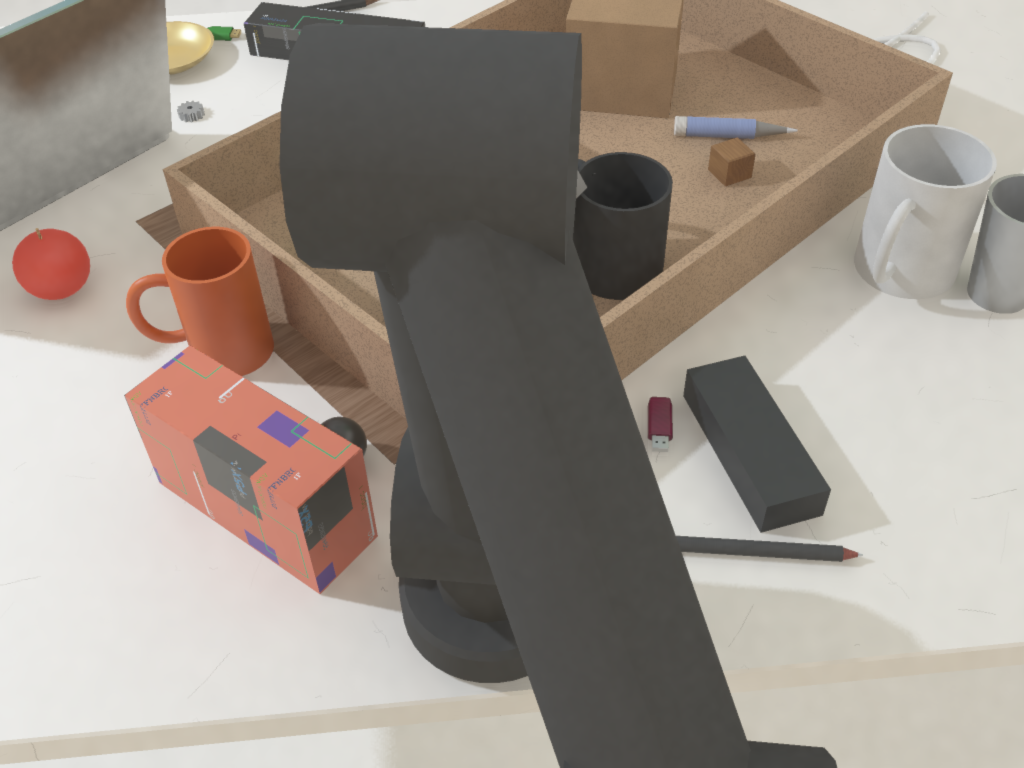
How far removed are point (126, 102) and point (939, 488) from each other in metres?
0.777

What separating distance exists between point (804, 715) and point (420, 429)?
1248 mm

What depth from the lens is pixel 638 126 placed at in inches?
43.38

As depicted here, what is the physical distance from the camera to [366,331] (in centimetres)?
81.2

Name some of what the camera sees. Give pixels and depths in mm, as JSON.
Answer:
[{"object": "block", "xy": [731, 161], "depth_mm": 1011}, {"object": "box", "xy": [256, 466], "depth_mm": 693}]

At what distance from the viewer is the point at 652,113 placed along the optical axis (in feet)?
3.638

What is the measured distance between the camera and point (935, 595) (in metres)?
0.731

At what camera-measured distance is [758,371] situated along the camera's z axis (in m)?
0.874

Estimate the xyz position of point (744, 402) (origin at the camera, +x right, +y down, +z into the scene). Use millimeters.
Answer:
(171, 14, 811)

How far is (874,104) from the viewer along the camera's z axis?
109.6 cm

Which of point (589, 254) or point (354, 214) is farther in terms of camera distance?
point (589, 254)

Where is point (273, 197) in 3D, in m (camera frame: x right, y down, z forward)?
(-0.223, -0.174, 1.033)

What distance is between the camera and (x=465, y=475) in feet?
1.299

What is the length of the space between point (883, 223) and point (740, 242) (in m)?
0.119

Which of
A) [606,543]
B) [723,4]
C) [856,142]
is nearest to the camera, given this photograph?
[606,543]

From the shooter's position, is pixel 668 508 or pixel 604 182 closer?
pixel 668 508

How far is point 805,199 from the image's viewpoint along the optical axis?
0.938 meters

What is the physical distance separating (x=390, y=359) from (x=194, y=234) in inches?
7.33
